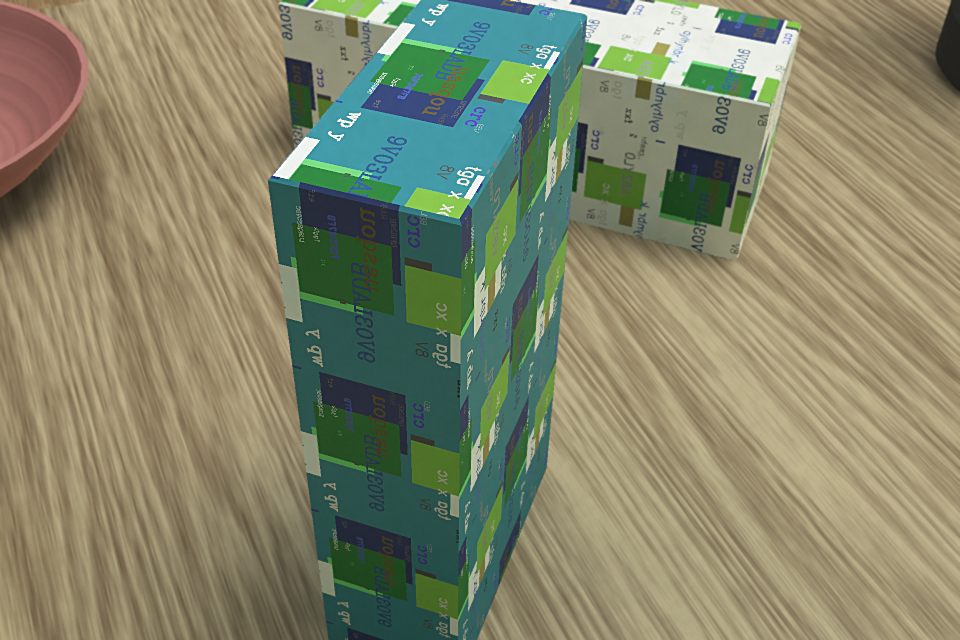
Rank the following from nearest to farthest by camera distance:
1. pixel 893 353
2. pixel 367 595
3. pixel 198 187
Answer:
pixel 367 595 < pixel 893 353 < pixel 198 187

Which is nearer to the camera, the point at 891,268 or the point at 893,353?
the point at 893,353

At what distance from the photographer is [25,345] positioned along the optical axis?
41.8 centimetres

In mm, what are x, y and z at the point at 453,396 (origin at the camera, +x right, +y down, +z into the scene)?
(-6, 16, 238)

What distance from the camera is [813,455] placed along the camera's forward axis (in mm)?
386

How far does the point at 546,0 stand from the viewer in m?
0.47

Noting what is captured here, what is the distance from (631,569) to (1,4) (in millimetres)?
390

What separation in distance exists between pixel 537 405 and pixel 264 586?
100 mm

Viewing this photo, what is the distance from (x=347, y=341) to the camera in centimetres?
23.9

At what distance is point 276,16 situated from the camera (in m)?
0.61

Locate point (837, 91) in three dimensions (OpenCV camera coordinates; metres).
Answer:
(0.177, -0.113, 0.561)

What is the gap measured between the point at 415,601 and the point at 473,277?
110 mm

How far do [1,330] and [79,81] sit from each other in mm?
119

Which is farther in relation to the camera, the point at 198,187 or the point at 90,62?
the point at 90,62

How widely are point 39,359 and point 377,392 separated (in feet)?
0.71

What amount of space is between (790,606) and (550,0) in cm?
26.0

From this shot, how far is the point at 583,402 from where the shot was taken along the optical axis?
1.319 feet

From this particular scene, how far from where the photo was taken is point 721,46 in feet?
1.45

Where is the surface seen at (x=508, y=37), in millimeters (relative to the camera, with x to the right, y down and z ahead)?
(6, -64, 257)

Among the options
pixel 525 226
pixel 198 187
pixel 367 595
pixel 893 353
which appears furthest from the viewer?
pixel 198 187

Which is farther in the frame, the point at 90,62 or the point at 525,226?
the point at 90,62

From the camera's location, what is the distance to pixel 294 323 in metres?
0.24

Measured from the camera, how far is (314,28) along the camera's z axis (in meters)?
0.46
